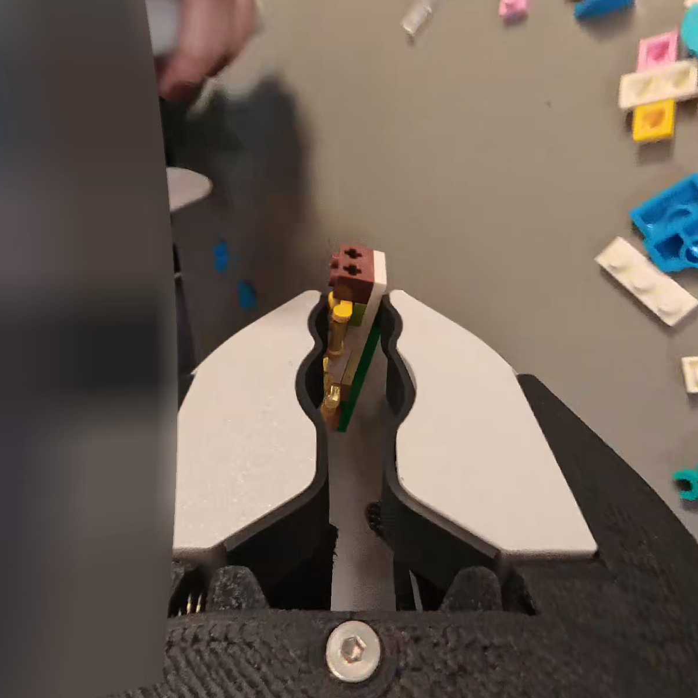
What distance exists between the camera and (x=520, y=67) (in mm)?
140

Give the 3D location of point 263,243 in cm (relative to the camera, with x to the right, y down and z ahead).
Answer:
(-4.3, -5.4, 23.5)

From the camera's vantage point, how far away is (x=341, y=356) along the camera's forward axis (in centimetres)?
13.9

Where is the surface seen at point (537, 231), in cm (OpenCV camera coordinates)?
(5.6, -3.5, 13.6)

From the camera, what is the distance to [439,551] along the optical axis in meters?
0.070

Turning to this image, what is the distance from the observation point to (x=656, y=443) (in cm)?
11.5

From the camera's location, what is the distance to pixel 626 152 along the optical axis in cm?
11.9

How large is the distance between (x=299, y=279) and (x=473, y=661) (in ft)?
0.591

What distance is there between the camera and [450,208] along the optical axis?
0.157 meters

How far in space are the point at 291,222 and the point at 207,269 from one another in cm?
7.9

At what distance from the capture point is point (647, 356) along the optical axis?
11.6 cm

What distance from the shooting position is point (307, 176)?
212 millimetres

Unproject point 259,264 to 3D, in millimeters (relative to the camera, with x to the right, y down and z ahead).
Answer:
(-46, -44, 237)

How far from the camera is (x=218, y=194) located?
267mm
